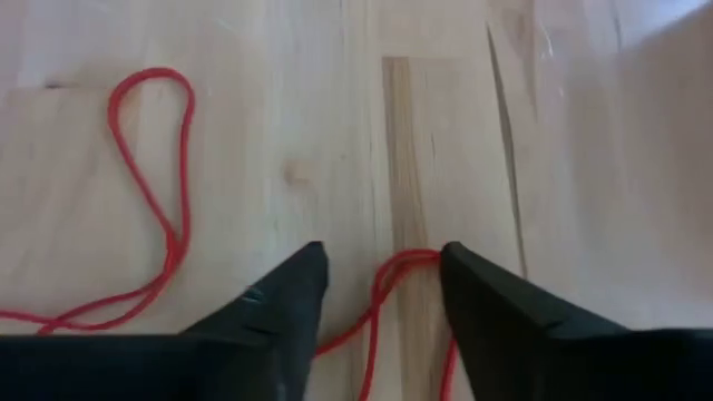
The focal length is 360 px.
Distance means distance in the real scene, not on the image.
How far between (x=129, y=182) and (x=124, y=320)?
0.045 metres

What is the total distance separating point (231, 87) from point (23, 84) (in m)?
0.072

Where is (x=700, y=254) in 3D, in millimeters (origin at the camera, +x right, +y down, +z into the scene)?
(125, 21, 130)

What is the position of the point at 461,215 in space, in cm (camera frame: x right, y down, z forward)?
(3.7, 0.6, 12.7)

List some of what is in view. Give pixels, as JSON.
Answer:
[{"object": "red rubber band", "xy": [403, 265]}]

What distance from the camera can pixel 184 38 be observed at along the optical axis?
5.33 inches

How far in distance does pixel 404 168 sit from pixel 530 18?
0.086 m

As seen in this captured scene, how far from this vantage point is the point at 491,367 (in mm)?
77

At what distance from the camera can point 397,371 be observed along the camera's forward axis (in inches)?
4.49

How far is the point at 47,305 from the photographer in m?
0.111

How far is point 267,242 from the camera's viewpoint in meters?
0.120

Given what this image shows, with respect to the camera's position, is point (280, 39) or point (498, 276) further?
point (280, 39)

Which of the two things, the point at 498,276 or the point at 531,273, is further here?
the point at 531,273

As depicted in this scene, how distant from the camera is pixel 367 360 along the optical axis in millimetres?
114

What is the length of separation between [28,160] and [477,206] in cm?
15.4

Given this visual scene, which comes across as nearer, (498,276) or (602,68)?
(498,276)

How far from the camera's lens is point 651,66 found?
0.147m

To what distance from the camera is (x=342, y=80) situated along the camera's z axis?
136 mm
